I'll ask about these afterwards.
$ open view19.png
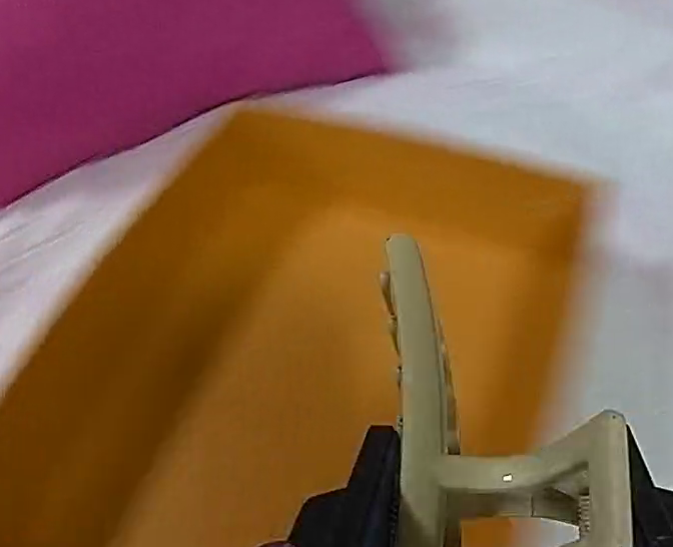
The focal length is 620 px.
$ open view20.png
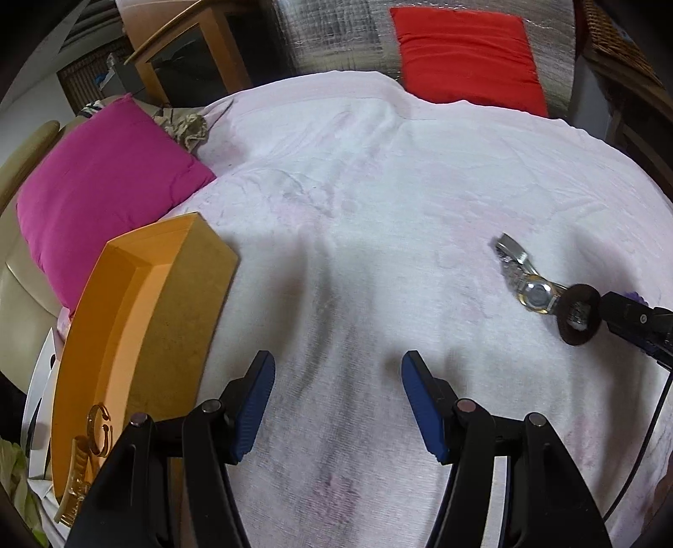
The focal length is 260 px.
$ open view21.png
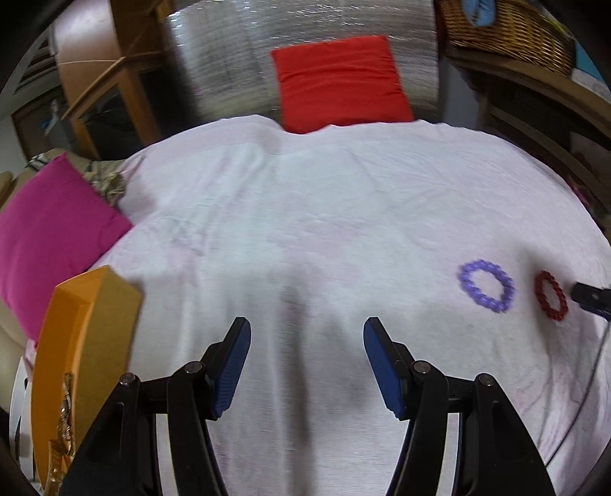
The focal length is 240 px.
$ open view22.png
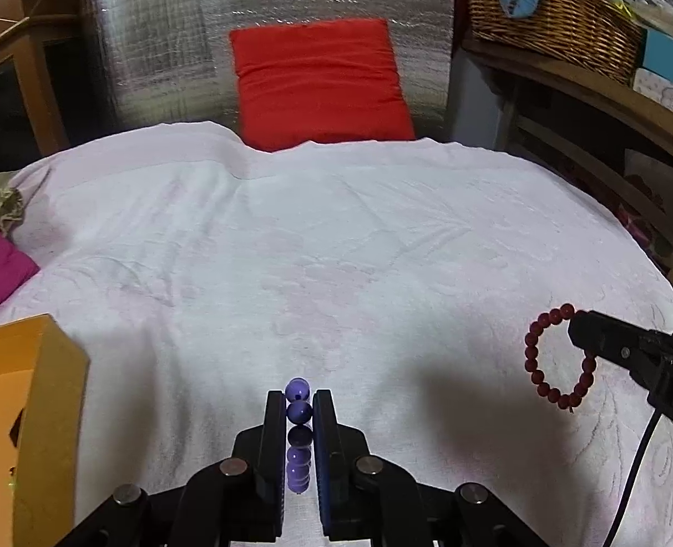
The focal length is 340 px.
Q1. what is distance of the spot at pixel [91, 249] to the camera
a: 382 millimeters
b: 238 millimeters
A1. a: 382 millimeters

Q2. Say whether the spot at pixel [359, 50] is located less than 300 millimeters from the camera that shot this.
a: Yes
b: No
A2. b: No

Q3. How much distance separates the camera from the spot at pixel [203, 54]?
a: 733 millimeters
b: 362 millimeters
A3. a: 733 millimeters

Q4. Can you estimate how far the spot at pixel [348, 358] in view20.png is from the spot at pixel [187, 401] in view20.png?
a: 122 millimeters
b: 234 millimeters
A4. a: 122 millimeters

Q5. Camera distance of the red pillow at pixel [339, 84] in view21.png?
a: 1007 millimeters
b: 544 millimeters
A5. b: 544 millimeters

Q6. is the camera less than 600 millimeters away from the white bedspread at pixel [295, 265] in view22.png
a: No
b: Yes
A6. b: Yes

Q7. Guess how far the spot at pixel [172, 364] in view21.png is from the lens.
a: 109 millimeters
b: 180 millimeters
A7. b: 180 millimeters

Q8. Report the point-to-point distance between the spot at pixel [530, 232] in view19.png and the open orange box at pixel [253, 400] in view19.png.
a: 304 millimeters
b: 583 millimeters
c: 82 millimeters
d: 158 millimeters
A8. d: 158 millimeters

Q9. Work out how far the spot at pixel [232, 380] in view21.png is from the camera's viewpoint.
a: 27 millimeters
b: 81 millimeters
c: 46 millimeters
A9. b: 81 millimeters

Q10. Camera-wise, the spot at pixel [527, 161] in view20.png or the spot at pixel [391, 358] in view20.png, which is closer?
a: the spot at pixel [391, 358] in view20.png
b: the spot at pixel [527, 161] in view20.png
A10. a: the spot at pixel [391, 358] in view20.png

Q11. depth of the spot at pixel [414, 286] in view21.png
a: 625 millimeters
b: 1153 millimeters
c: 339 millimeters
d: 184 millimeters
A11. d: 184 millimeters

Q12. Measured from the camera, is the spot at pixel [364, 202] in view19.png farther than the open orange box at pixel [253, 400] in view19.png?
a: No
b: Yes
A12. b: Yes

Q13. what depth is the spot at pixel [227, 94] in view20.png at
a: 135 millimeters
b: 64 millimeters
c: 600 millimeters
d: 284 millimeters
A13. c: 600 millimeters

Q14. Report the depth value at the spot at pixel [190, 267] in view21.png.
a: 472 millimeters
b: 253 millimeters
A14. b: 253 millimeters

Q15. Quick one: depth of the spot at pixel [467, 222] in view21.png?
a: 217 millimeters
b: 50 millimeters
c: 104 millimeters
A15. a: 217 millimeters

